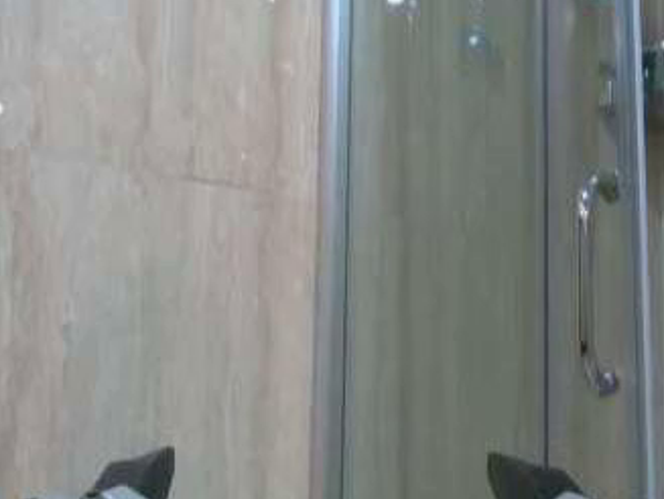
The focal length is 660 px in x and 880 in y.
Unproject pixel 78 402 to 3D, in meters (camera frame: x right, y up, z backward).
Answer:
(-0.318, -0.143, -0.805)

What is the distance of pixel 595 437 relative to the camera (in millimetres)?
641

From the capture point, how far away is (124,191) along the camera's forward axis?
0.85 meters

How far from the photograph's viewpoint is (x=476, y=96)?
799 millimetres

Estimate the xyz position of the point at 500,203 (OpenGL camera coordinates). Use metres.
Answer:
(0.185, 0.038, -0.745)

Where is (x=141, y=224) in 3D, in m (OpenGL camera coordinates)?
(-0.254, 0.025, -0.860)

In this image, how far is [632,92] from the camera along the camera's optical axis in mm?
651

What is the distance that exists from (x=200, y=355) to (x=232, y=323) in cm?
5.8

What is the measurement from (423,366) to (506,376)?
143 millimetres

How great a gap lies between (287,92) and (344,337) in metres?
0.29

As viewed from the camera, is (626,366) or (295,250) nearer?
(626,366)

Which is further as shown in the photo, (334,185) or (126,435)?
(334,185)

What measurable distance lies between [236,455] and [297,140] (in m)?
0.36

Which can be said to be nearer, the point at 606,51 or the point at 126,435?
the point at 606,51

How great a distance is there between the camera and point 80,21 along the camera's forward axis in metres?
0.84

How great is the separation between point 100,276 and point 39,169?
124 millimetres

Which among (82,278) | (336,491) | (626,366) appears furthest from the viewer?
(336,491)

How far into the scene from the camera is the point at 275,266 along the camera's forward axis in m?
0.96

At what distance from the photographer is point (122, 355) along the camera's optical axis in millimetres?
837

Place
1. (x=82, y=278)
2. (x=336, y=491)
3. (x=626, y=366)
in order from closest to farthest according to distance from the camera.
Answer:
(x=626, y=366)
(x=82, y=278)
(x=336, y=491)

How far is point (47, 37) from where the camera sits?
32.01 inches

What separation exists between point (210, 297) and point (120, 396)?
0.512 ft

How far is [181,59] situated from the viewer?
0.91m
